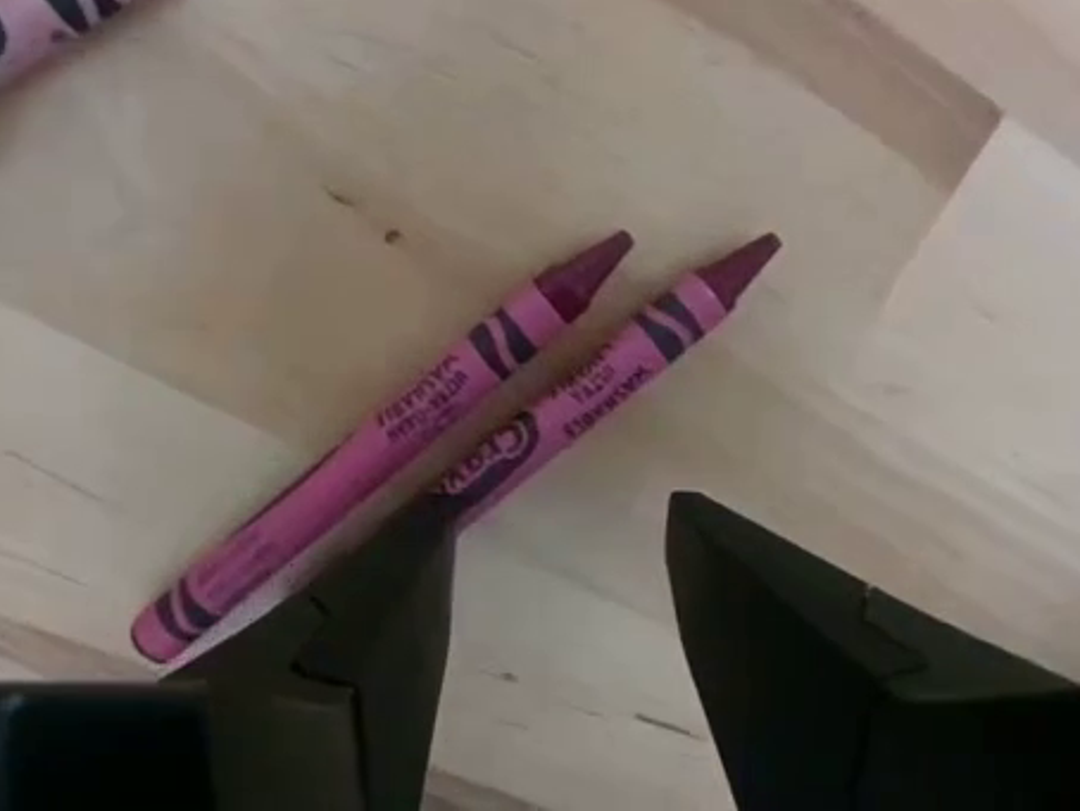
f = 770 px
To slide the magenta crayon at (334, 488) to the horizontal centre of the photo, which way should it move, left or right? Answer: right
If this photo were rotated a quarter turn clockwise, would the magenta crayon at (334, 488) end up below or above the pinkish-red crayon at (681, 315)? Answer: above
